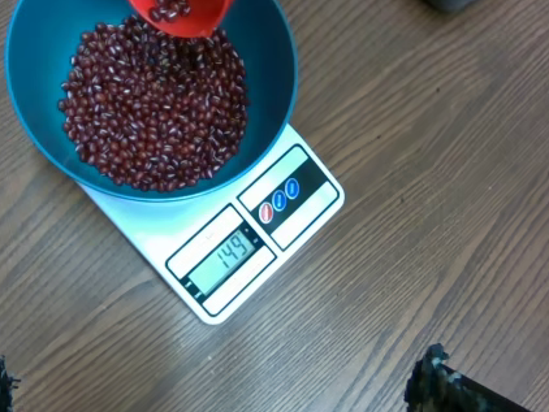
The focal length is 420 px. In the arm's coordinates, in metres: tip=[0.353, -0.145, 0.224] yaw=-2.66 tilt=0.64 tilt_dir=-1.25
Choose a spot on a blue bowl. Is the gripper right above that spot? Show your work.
Blue bowl: at (51, 17)
Where the gripper would land: (178, 327)
Offset right in the image ~ -0.087 m
Offset up in the image ~ 0.191 m
Image right, in the arm's axes = (cos(yaw), sin(yaw)) = (cos(-2.66), sin(-2.66)) = (-0.886, -0.463)
Image up, in the arm's axes = (-sin(yaw), cos(yaw)) = (0.463, -0.886)
Move = offset right * image right + offset up * image up = -0.087 * (-0.886, -0.463) + 0.191 * (0.463, -0.886) = (0.166, -0.129) m
New position = tip + move = (0.353, -0.145) + (0.166, -0.129) = (0.519, -0.274) m
Distance to move = sqrt(0.166**2 + (-0.129)**2) = 0.210 m
Lined up (within 0.02 m)? 0.210 >= 0.02, so no
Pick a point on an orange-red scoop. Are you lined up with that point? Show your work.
Orange-red scoop: at (193, 26)
Where the gripper would land: (178, 327)
Offset right in the image ~ -0.001 m
Offset up in the image ~ 0.171 m
Image right, in the arm's axes = (cos(yaw), sin(yaw)) = (cos(-2.66), sin(-2.66)) = (-0.886, -0.463)
Image up, in the arm's axes = (-sin(yaw), cos(yaw)) = (0.463, -0.886)
Move = offset right * image right + offset up * image up = -0.001 * (-0.886, -0.463) + 0.171 * (0.463, -0.886) = (0.080, -0.151) m
New position = tip + move = (0.353, -0.145) + (0.080, -0.151) = (0.433, -0.296) m
Distance to move = sqrt(0.080**2 + (-0.151)**2) = 0.171 m
Lined up (within 0.02 m)? 0.171 >= 0.02, so no
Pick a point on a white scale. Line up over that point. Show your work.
White scale: at (219, 238)
Where the gripper would land: (178, 327)
Offset right in the image ~ 0.028 m
Offset up in the image ~ 0.066 m
Image right, in the arm's axes = (cos(yaw), sin(yaw)) = (cos(-2.66), sin(-2.66)) = (-0.886, -0.463)
Image up, in the arm's axes = (-sin(yaw), cos(yaw)) = (0.463, -0.886)
Move = offset right * image right + offset up * image up = 0.028 * (-0.886, -0.463) + 0.066 * (0.463, -0.886) = (0.006, -0.071) m
New position = tip + move = (0.353, -0.145) + (0.006, -0.071) = (0.359, -0.216) m
Distance to move = sqrt(0.006**2 + (-0.071)**2) = 0.071 m
Lined up before moving (within 0.02 m)? 0.071 >= 0.02, so no
